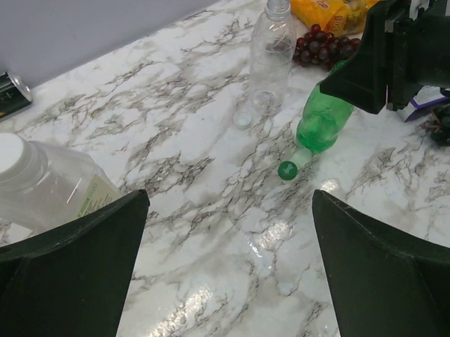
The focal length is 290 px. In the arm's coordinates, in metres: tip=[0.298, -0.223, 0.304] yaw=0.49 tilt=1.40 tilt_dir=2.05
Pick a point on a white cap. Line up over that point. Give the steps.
White cap: at (10, 153)
Going straight down, the gripper lands at: (232, 281)
Offset right in the image ≈ -0.170 m
Offset up in the image ≈ 0.059 m
Image right, in the arm's axes = (cos(yaw), sin(yaw)) = (cos(0.49), sin(0.49)) = (0.882, 0.471)
Image up, in the arm's axes = (-sin(yaw), cos(yaw)) = (-0.471, 0.882)
Move = offset right × image right + offset up × image up = -0.170 × (0.882, 0.471) + 0.059 × (-0.471, 0.882) = (-0.178, -0.028) m
New position = tip + move = (0.298, -0.223) + (-0.178, -0.028) = (0.120, -0.251) m
Length of the move = √((-0.178)² + (-0.028)²) = 0.180 m
Lined up to begin with (within 0.02 m)? 0.180 ≥ 0.02, so no
